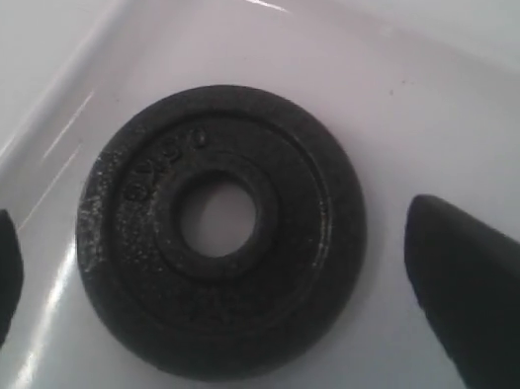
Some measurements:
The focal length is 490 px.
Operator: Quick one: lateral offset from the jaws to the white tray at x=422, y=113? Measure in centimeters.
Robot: Best guess: 7.7 cm right.
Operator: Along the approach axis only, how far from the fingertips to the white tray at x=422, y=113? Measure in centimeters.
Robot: 5.9 cm more.
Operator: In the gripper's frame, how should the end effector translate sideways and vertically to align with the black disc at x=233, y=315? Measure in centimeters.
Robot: The gripper should go 0.9 cm right and 2.6 cm down.
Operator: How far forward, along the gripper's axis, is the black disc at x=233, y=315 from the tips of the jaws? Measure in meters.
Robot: About 0.010 m along the axis.
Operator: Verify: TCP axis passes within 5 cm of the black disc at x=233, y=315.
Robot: Yes
